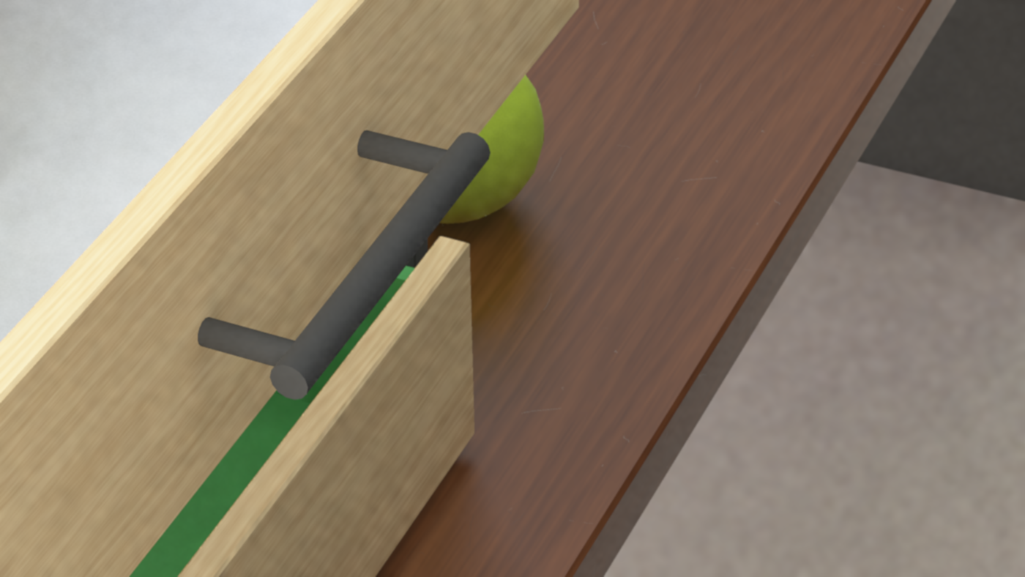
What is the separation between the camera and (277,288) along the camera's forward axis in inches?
30.68

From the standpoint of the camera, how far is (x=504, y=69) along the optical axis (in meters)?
0.902

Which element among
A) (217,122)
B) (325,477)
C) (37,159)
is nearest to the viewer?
(217,122)

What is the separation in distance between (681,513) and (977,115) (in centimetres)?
51.7

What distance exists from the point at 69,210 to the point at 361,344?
6.16 inches

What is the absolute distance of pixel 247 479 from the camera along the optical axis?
1.070m

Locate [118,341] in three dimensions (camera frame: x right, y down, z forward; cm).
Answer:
(-9.7, 1.3, 69.8)

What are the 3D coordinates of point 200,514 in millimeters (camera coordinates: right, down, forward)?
(-116, 84, 1055)

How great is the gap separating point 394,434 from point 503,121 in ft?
0.665

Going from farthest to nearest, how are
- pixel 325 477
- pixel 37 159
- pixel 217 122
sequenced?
1. pixel 325 477
2. pixel 37 159
3. pixel 217 122

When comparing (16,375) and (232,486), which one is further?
(232,486)

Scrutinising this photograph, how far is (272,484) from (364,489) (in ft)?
0.238

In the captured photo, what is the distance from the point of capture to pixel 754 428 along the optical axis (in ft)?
7.459

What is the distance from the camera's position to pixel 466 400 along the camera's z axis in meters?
1.074

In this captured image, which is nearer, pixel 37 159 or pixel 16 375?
pixel 16 375

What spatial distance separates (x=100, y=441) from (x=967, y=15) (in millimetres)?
1817

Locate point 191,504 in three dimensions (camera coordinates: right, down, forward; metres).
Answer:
(-0.120, 0.081, 1.060)

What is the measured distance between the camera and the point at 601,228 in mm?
1209

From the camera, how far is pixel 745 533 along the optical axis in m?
2.176

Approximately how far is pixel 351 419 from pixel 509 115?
0.786 ft

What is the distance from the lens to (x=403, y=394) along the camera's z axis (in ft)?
3.315

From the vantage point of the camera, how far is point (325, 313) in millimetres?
740
